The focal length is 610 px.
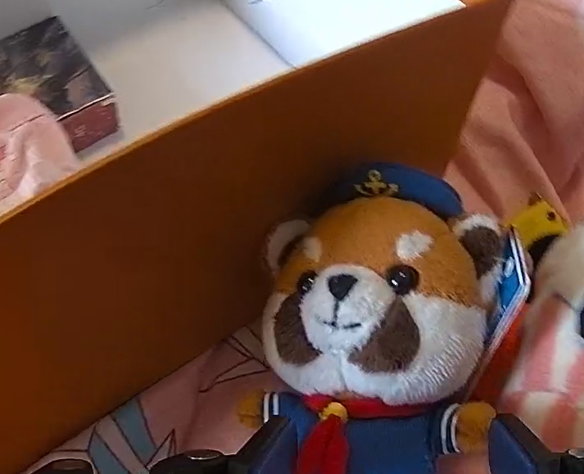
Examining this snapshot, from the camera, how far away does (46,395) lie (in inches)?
7.04

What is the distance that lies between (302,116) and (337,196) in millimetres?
40

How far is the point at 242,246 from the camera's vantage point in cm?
19.7

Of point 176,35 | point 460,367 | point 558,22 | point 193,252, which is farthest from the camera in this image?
point 176,35

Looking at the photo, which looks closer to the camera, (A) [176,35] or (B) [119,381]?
(B) [119,381]

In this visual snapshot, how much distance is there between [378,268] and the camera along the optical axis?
6.11 inches

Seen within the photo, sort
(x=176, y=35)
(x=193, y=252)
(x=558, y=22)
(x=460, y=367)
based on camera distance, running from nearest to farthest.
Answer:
(x=460, y=367) < (x=193, y=252) < (x=558, y=22) < (x=176, y=35)

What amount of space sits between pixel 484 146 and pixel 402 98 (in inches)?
3.92

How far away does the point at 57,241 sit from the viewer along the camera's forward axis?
14.1 centimetres

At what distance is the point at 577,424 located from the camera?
5.97 inches

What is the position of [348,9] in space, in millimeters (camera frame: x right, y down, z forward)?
(23, -105, 268)

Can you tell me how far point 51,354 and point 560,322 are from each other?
0.153 m

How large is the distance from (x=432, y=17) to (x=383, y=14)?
0.083 metres

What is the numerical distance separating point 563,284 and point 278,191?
0.316 feet

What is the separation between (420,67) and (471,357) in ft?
0.308

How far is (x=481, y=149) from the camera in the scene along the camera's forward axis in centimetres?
27.9

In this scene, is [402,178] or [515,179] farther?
[515,179]

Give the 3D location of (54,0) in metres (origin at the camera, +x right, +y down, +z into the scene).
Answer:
(-0.140, -0.135, 0.313)

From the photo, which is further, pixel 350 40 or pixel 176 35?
pixel 176 35

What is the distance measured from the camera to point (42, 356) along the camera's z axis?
0.541ft

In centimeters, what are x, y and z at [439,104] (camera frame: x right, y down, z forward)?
(5.2, -4.9, 21.4)

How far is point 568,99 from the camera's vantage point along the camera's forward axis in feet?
0.832

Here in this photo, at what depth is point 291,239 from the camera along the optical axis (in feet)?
0.661
